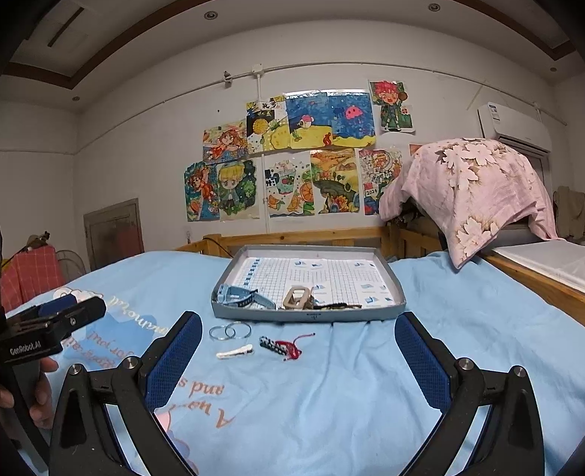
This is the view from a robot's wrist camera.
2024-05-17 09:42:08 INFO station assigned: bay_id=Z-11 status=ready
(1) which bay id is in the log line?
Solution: The bay id is Z-11.
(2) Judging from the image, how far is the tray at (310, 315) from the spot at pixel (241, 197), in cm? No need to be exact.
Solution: roughly 110 centimetres
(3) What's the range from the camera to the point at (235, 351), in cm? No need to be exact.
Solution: roughly 31 centimetres
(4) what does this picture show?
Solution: A gripper's view of a bed with a grey tray and small items on it, in a room with paintings on the wall.
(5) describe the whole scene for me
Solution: A bed with a light blue sheet fills most of the view, with a grey tray and a few small items on it. Colourful paintings hang on the white wall behind, and something covered in a pink floral cloth stands on the right. Black gripper fingers show at the bottom, and another black device is at the left edge near a hand.
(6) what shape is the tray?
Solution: rectangular with rounded corners
